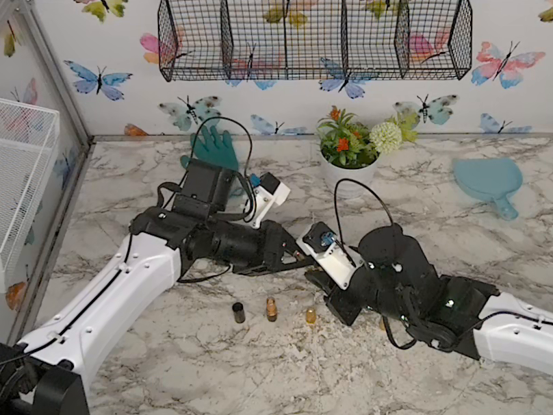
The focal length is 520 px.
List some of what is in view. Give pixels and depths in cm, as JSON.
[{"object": "artificial flower plant", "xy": [344, 141], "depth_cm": 100.3}]
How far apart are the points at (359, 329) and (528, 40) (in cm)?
68.9
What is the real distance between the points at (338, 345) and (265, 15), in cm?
62.6
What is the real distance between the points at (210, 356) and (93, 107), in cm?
65.2
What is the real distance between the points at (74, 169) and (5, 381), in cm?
85.7
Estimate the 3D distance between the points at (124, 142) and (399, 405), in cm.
85.8
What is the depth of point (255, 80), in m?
1.169
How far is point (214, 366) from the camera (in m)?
0.888
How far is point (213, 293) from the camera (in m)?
0.979
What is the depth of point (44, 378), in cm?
42.3
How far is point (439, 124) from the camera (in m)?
1.258
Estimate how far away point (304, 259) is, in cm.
75.6
